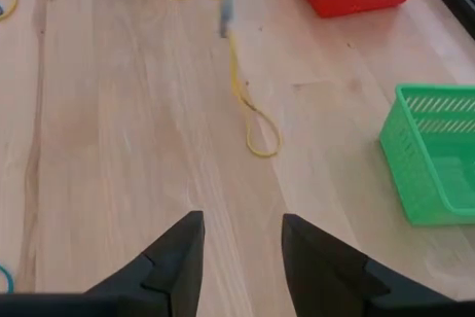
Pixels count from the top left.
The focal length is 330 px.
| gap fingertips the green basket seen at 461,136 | 30.7 cm |
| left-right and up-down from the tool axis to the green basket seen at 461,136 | 22.4 cm to the right; 2.7 cm down |
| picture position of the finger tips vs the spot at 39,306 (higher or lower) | higher |
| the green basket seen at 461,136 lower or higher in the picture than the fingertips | higher |
